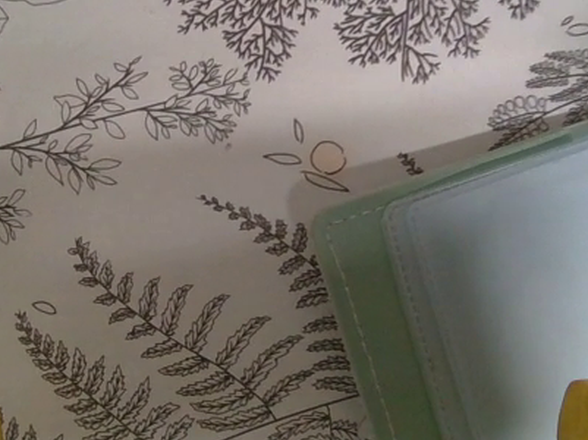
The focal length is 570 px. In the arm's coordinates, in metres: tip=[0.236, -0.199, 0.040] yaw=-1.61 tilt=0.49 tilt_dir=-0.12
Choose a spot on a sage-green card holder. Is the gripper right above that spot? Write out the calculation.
Sage-green card holder: at (531, 269)
Where the gripper would land: (275, 366)
Offset right in the image ~ 0.053 m
Offset up in the image ~ 0.021 m
Image right, in the arm's axes = (cos(yaw), sin(yaw)) = (cos(-1.61), sin(-1.61)) = (-0.039, -0.999)
Image up, in the arm's axes = (-sin(yaw), cos(yaw)) = (0.999, -0.039)
Move = offset right * image right + offset up * image up = 0.053 * (-0.039, -0.999) + 0.021 * (0.999, -0.039) = (0.019, -0.054) m
Goal = tip + move = (0.236, -0.199) + (0.019, -0.054) = (0.255, -0.253) m
Distance to move = sqrt(0.019**2 + (-0.054)**2) = 0.057 m
Lined up (within 0.02 m)? 0.057 >= 0.02, so no
